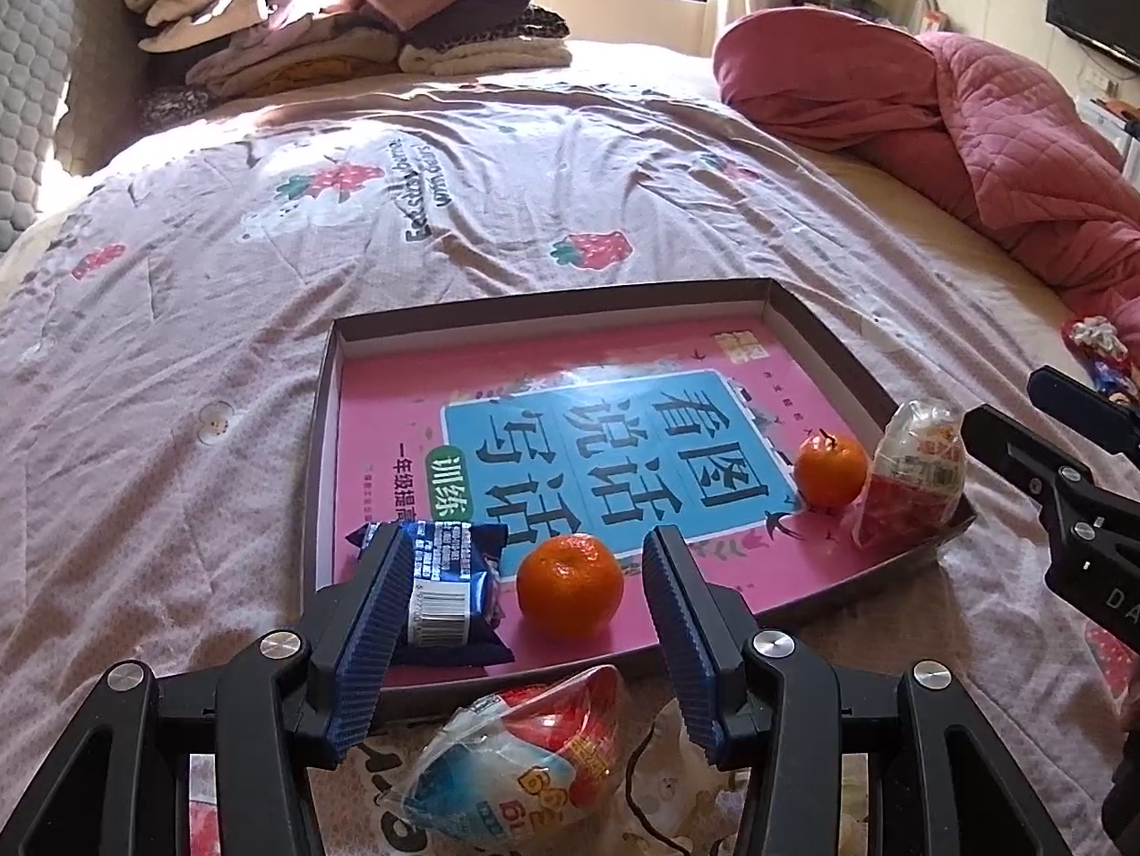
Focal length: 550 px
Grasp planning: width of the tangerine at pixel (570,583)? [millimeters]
roughly 40 millimeters

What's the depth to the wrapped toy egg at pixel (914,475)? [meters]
roughly 0.200 meters

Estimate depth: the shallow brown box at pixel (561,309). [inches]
roughly 13.7 inches

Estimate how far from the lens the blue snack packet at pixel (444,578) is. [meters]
roughly 0.197 meters

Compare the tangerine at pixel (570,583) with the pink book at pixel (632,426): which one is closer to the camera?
the tangerine

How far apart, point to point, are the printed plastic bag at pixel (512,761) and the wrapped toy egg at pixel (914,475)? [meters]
roughly 0.199 meters

